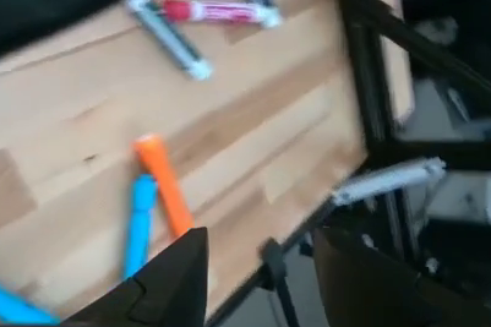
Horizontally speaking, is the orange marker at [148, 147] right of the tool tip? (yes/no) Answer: No
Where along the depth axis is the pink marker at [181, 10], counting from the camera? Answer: Depth: 0.33 metres.
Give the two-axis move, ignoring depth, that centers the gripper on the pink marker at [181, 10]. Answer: The move is 0.05 metres to the left and 0.07 metres up.
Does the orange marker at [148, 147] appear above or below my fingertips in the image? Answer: The orange marker at [148, 147] appears above the fingertips in the image.
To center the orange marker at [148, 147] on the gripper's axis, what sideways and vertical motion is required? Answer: To center the orange marker at [148, 147] on the tool axis, the gripper moves 0.08 metres to the left and 0.03 metres down.
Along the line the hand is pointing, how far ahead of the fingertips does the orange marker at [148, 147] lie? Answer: I'd say 0.21 metres.
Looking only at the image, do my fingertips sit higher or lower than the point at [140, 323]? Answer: The fingertips are higher in the image.
